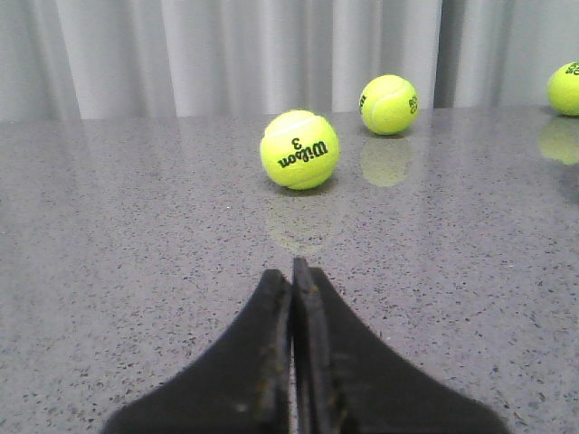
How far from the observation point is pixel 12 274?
28.4 centimetres

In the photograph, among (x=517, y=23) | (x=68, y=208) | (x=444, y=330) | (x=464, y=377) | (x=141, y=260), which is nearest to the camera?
(x=464, y=377)

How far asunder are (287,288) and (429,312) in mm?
146

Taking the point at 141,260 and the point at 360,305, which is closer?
the point at 360,305

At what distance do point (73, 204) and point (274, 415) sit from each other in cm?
36.5

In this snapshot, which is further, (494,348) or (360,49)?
(360,49)

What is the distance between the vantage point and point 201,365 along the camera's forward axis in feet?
0.240

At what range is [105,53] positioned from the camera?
2.046 ft

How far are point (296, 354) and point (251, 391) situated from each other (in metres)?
0.048

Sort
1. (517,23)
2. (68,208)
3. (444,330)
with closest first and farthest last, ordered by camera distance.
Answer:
(444,330) → (68,208) → (517,23)

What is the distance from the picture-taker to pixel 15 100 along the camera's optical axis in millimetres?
656

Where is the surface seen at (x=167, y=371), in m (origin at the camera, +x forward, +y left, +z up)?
(0.203, 0.056, -0.079)

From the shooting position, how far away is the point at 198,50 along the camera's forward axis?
24.36 inches

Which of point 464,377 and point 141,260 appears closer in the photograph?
point 464,377

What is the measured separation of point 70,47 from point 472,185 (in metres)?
0.542

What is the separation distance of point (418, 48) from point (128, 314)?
52.9 centimetres

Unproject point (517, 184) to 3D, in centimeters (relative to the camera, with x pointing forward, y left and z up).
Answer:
(37.4, -19.0, 1.0)

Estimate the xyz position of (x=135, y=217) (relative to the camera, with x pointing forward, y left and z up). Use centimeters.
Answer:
(35.1, 12.2, -1.6)

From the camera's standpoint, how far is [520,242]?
11.42 inches

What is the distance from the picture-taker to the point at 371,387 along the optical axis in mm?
67

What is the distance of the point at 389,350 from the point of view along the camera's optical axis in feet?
0.258

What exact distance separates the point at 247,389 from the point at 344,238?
9.59 inches

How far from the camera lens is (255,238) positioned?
311 millimetres
